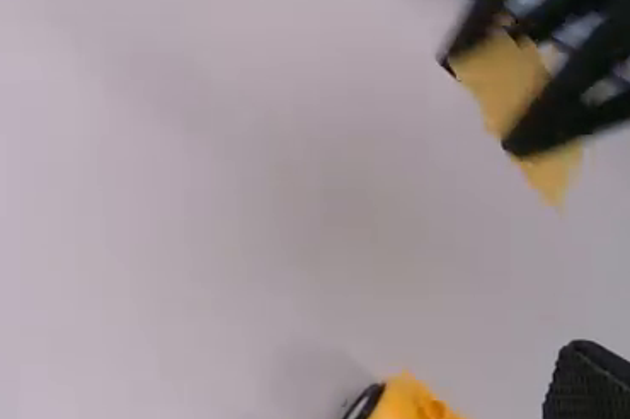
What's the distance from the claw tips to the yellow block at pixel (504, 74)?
Approx. 141 mm
